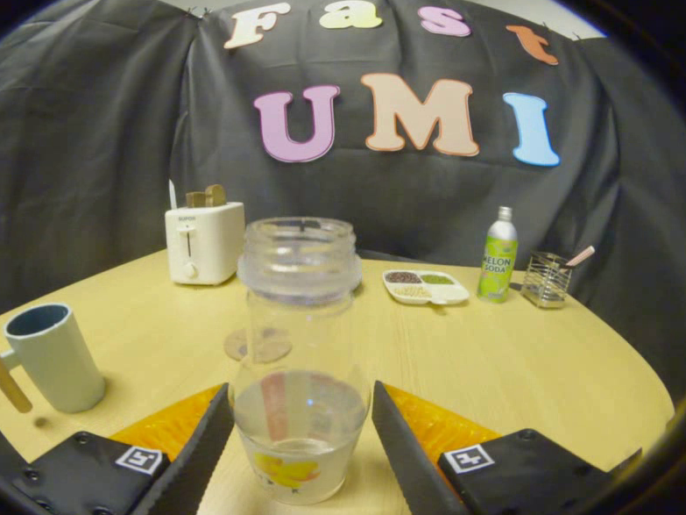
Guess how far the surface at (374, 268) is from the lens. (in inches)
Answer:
It's about 25.2 inches away.
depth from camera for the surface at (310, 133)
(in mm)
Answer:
Its depth is about 804 millimeters.
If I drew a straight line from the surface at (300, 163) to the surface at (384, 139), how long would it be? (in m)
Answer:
0.270 meters
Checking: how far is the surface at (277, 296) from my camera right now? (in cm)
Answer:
I'd estimate 8.2 centimeters.
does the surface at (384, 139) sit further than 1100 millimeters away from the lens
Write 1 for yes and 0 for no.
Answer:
0
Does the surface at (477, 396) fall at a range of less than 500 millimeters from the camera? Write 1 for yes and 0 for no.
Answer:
1
